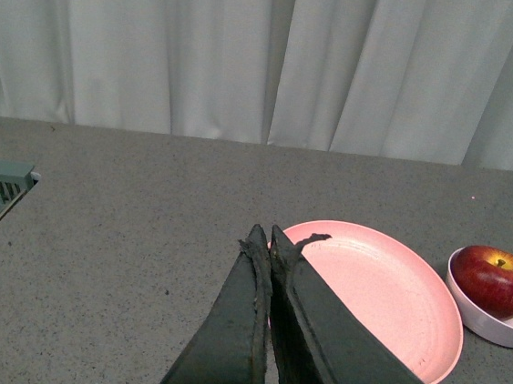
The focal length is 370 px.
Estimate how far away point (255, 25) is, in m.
0.628
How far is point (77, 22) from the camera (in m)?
0.664
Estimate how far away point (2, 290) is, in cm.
42.4
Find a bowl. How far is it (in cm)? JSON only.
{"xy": [494, 329], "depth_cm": 38.8}
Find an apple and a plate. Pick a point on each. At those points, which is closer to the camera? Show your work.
Apple: at (486, 270), depth ≈ 40.1 cm
Plate: at (390, 288), depth ≈ 44.9 cm
Depths: 40.1 < 44.9
Answer: apple
